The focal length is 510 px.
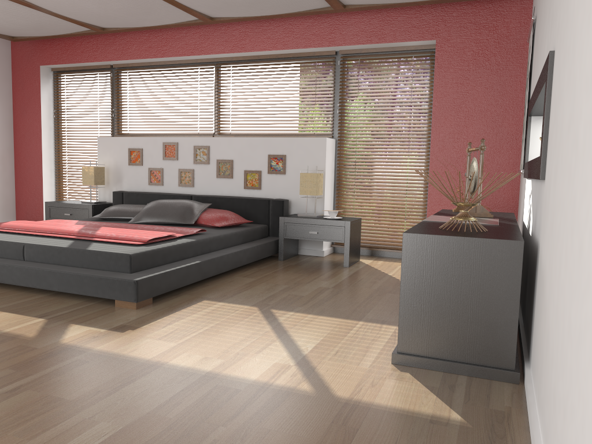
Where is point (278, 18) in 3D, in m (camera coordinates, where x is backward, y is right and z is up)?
(-5.29, -0.18, 2.10)

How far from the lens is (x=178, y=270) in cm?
348

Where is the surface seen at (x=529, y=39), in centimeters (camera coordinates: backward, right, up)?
(-414, 188, 148)

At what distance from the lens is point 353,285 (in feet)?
13.0

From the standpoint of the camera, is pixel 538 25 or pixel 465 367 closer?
pixel 465 367

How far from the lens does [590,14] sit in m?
1.18

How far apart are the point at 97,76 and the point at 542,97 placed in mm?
5567

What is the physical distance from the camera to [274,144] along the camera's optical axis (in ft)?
17.4

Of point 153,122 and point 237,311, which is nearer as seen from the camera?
point 237,311

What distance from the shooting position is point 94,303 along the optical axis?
10.6 feet

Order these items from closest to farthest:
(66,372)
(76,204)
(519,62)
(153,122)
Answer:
1. (66,372)
2. (519,62)
3. (76,204)
4. (153,122)

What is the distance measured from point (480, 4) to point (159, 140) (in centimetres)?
358

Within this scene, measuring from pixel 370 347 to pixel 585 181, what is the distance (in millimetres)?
1647

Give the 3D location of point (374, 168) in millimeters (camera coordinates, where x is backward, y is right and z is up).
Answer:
(-5226, 804, 545)

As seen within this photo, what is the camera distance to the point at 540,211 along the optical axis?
2.18 m

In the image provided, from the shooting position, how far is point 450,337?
2.27m

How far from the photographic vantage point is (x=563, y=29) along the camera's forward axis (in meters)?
1.74

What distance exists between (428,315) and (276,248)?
2.82m

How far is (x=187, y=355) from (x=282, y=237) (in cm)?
257

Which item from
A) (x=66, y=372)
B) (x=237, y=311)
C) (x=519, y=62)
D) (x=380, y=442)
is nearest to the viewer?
(x=380, y=442)

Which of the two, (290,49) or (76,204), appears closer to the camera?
(290,49)

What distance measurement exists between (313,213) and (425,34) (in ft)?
6.57

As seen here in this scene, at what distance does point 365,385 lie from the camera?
2.11 meters
